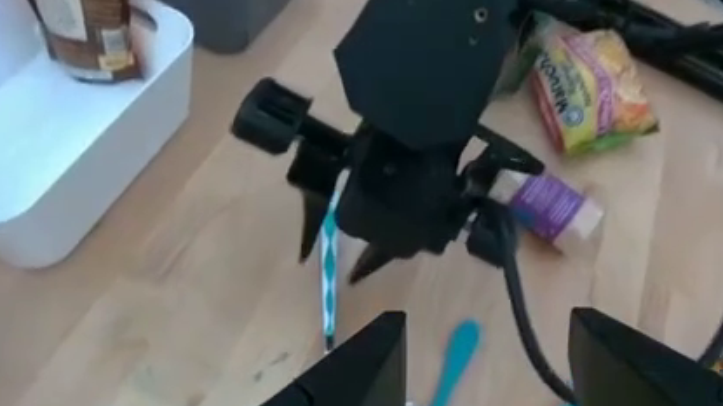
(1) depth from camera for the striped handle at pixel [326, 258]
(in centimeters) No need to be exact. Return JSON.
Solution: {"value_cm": 43}
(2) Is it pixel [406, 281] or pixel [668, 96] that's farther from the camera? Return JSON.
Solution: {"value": "pixel [668, 96]"}
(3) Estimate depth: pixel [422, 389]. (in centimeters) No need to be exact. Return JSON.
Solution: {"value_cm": 39}
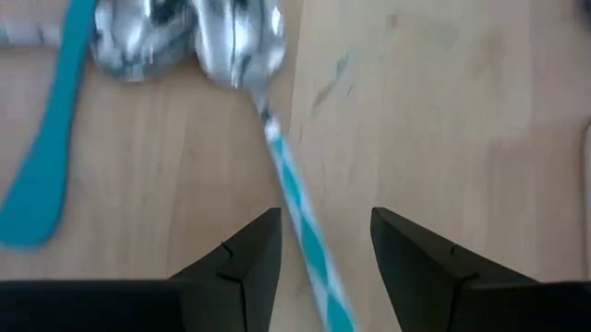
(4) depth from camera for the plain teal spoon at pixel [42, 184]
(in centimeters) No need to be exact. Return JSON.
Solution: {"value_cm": 12}
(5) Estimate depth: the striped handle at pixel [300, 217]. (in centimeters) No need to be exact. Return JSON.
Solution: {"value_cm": 14}
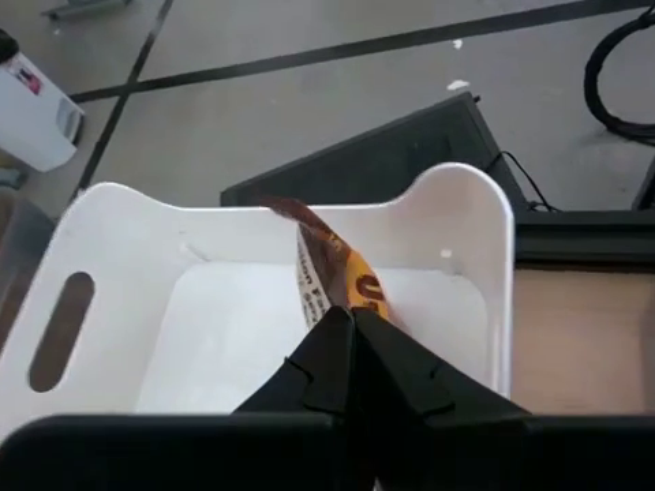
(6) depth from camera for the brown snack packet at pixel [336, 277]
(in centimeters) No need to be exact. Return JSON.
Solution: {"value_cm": 11}
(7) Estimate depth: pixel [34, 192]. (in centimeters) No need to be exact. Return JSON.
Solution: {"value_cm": 187}
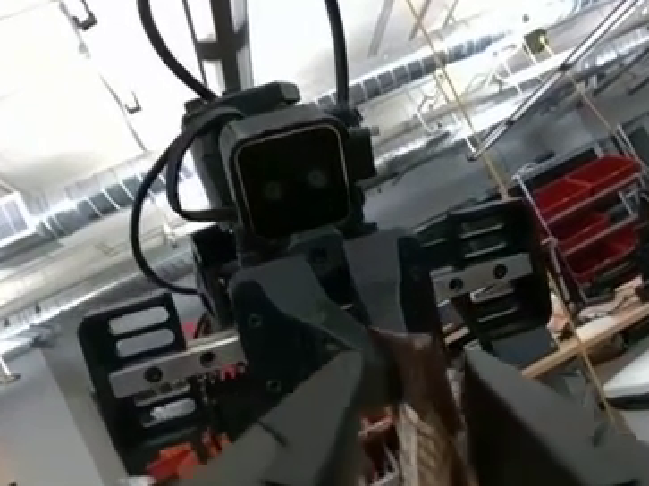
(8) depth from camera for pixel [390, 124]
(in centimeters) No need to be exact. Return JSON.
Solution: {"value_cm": 477}
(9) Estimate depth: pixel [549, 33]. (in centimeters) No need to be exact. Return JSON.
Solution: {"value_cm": 488}
